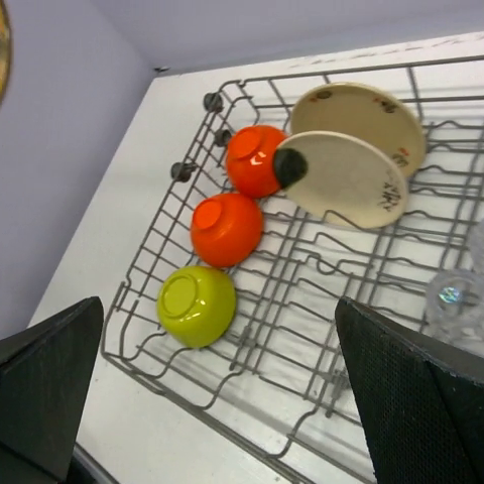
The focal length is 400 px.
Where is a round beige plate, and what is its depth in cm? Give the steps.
Location: (363, 111)
Opposite edges: (300, 98), (425, 145)
Span in the image = √((425 − 300)² + (145 − 98)²) = 134 px
Physical span ≈ 13.9 cm
Distance from the camera = focal length × physical span ÷ span in the image = 400 × 13.9 ÷ 134 = 41.5 cm
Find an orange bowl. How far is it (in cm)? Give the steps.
Location: (226, 229)
Opposite edges: (226, 194), (226, 266)
Span in the image = 266 − 194 = 72 px
Physical span ≈ 9.9 cm
Distance from the camera = focal length × physical span ÷ span in the image = 400 × 9.9 ÷ 72 = 55.0 cm
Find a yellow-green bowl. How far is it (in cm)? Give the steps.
Location: (197, 297)
Opposite edges: (196, 266), (196, 347)
Span in the image = 347 − 266 = 81 px
Physical span ≈ 10.3 cm
Distance from the camera = focal length × physical span ÷ span in the image = 400 × 10.3 ÷ 81 = 50.9 cm
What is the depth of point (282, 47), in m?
0.700
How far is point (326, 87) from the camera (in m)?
0.405
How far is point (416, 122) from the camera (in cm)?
38.1
